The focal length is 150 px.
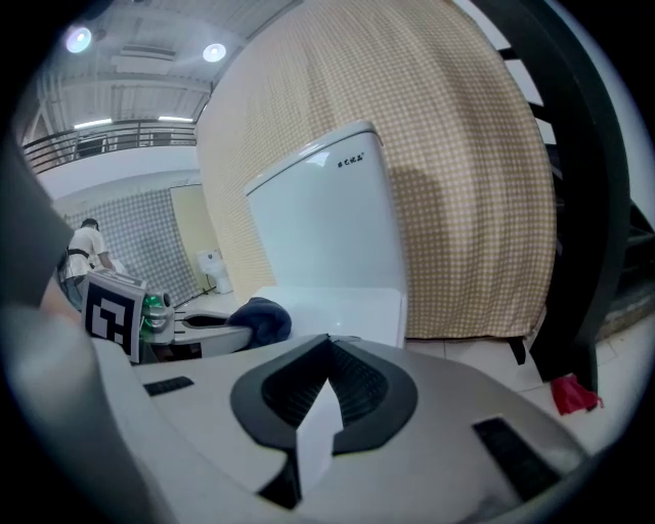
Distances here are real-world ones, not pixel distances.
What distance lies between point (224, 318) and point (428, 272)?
519 mm

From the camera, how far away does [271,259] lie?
39.4 cm

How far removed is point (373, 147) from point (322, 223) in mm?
157

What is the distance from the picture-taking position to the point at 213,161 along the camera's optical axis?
2.551 feet

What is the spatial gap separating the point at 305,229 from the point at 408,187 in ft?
1.03

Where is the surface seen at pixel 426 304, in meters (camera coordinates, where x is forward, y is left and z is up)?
(0.464, -0.331, -0.152)

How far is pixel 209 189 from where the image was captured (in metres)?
0.91

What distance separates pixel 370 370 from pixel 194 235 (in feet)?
9.56

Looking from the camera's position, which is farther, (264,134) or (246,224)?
(246,224)

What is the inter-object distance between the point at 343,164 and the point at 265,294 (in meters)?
0.34

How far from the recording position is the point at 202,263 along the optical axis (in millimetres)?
1918

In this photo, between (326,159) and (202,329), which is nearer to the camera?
(202,329)

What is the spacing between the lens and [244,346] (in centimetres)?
16.0

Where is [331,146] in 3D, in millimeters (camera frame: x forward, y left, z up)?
(231, -4, 193)

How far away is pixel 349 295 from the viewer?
0.942ft

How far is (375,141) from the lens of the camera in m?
0.21

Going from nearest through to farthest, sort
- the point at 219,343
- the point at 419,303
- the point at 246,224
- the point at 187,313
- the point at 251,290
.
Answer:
the point at 219,343 < the point at 187,313 < the point at 419,303 < the point at 246,224 < the point at 251,290

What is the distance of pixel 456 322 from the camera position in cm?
42.6

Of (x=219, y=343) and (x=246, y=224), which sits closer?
(x=219, y=343)

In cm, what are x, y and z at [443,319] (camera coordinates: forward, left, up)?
(44.7, -40.0, -21.0)

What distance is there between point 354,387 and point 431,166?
1.609ft

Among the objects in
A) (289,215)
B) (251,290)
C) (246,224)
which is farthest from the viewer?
(251,290)

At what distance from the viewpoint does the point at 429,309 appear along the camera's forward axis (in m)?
0.46
